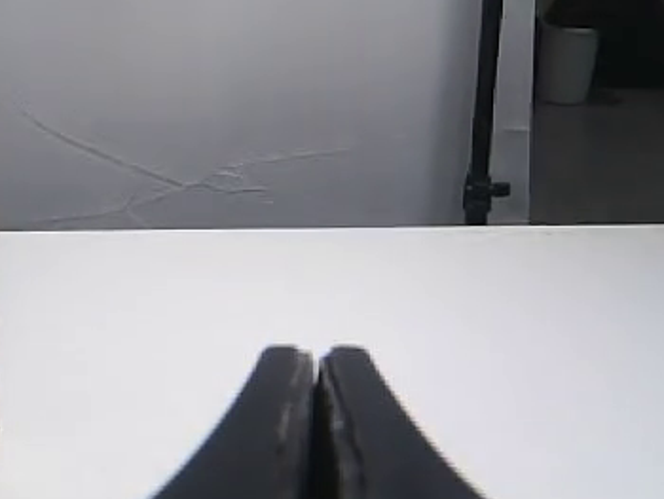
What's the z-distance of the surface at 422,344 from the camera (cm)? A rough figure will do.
55 centimetres
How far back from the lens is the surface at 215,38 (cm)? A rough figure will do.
91 centimetres
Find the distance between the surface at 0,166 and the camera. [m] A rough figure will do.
0.96 metres
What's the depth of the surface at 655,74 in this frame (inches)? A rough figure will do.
155 inches
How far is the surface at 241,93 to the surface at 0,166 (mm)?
263 millimetres
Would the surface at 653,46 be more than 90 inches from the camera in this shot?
Yes
